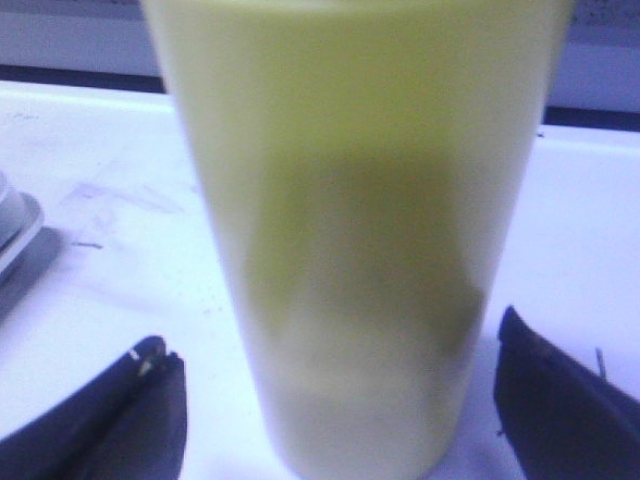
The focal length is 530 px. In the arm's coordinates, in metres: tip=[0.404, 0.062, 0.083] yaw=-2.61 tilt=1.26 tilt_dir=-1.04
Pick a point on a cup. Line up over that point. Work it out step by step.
Cup: at (361, 111)
Where the gripper would land: (339, 382)
Gap right in the picture ~ 0.005 m
Gap up in the picture ~ -0.011 m (measured in the arm's xy plane; from this camera angle, the point appears above the landing spot)
Picture right, in the arm's axes = (cos(yaw), sin(yaw)) = (cos(-2.61), sin(-2.61)) = (-0.862, -0.507)
Picture up, in the arm's axes = (-sin(yaw), cos(yaw)) = (0.507, -0.862)
Move = gap right * picture right + gap up * picture up = 0.005 * (-0.862, -0.507) + (-0.011) * (0.507, -0.862) = (-0.010, 0.007) m
New position = tip + move = (0.404, 0.062) + (-0.010, 0.007) = (0.394, 0.069) m
Length of the move = sqrt((-0.010)**2 + 0.007**2) = 0.012 m
Lined up before moving (within 0.02 m)? 0.012 < 0.02, so yes
